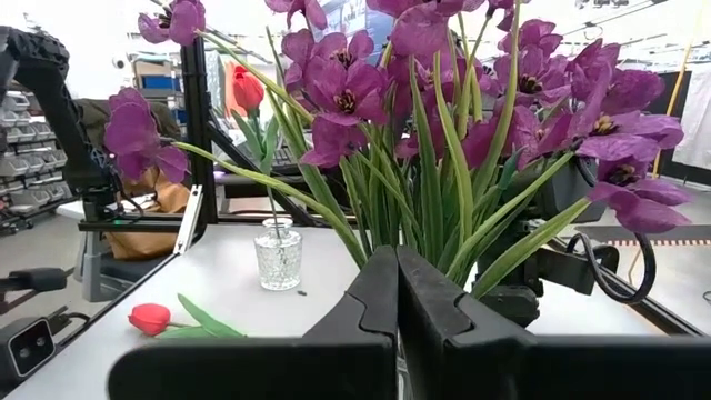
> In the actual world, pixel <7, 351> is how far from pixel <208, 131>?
49.7 cm
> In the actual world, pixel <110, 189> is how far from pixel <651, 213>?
94.9 cm
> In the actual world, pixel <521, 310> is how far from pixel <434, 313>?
27.4 cm
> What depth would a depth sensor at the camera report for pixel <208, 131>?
74.7 cm
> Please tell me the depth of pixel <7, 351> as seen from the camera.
34.7 cm
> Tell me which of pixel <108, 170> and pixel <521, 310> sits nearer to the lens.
Pixel <521, 310>
